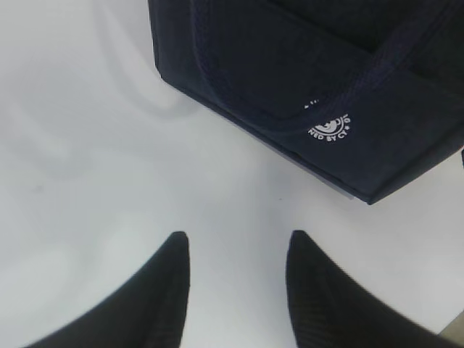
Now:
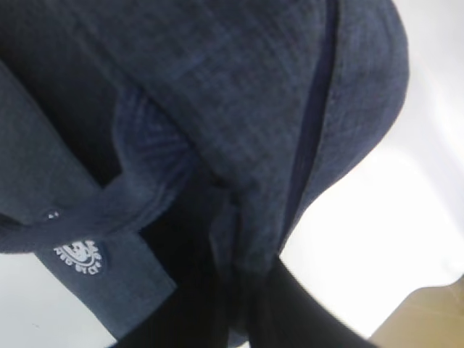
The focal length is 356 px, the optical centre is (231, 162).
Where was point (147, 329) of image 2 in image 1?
on the gripper
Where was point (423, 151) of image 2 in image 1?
out of view
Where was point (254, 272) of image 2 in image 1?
on the gripper
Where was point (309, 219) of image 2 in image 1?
out of view
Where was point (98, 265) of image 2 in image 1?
[347, 128]
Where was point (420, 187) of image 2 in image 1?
out of view
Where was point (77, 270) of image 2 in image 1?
[328, 140]
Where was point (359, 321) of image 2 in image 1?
out of view
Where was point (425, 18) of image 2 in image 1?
out of view
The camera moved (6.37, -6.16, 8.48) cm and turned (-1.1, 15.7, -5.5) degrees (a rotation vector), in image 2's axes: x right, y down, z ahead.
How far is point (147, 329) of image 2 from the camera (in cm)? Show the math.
Same point in image 1: it moves with the camera, so can't triangulate
Depth ≈ 6.7 cm
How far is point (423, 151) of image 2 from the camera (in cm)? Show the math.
Same point in image 1: out of view, so can't triangulate
Depth ≈ 38.2 cm
